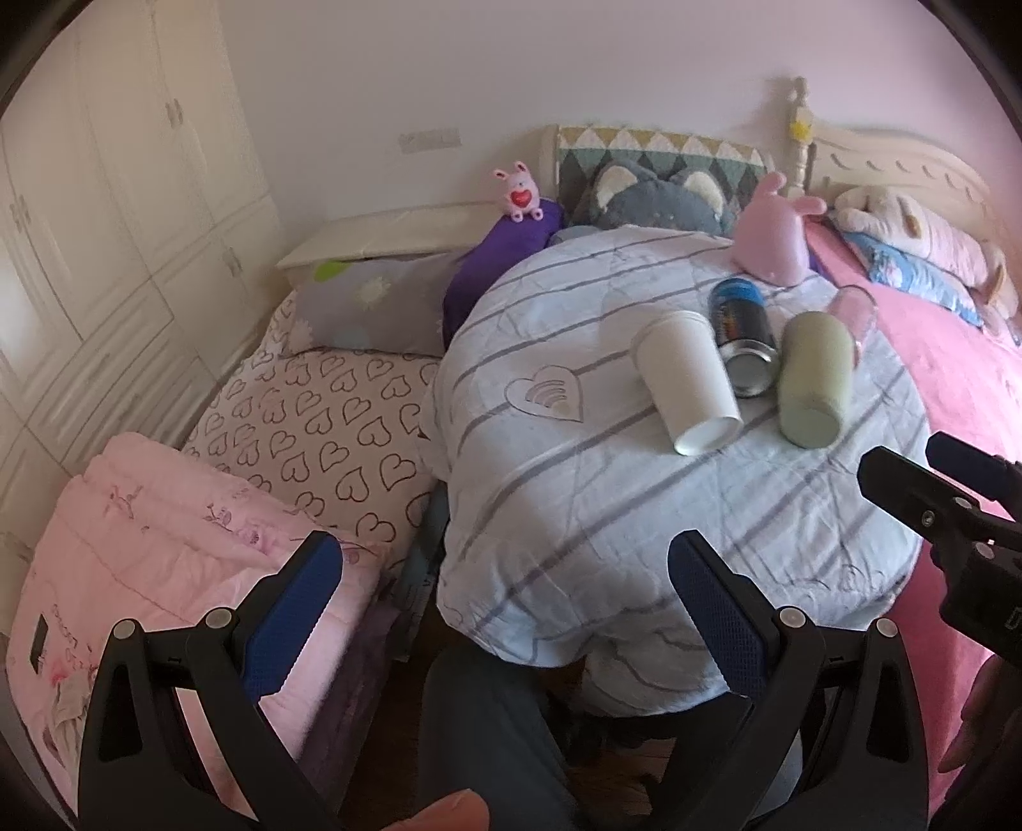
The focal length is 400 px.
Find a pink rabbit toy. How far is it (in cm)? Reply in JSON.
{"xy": [519, 200], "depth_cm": 91.8}
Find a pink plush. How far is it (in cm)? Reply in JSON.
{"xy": [771, 249], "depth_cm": 38.4}
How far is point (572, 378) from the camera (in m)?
0.334
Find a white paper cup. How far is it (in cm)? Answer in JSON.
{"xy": [676, 356], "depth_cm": 26.1}
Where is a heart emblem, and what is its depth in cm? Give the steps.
Location: (551, 394)
Edge pixels: (506, 387), (581, 395)
Apparent size = √((581 − 506)² + (395 − 387)²) = 75 px
Actual size ≈ 6.3 cm
Depth = focal length × actual size ÷ apparent size = 400 × 6.3 ÷ 75 = 33.6 cm
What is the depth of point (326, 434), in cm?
92.4
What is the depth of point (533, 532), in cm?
26.6
